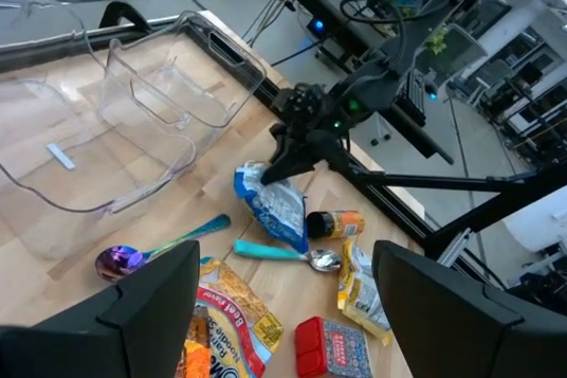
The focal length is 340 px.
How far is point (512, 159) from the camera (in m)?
4.900
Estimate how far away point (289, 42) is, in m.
3.266
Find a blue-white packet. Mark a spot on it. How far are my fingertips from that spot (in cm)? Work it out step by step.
Where the fingertips would meet: pixel (289, 253), depth ≈ 11.0 cm
Blue-white packet: pixel (274, 201), depth ≈ 49.0 cm
Forward = object depth - fingertip depth = 49.0 - 11.0 = 38.0 cm
Right of the fingertips ≈ 1.4 cm
Down from the fingertips ≈ -0.8 cm
Straight-line distance = √(forward² + right² + down²) = √(38.0² + 1.4² + (-0.8)²) = 38.0 cm
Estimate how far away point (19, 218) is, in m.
0.331
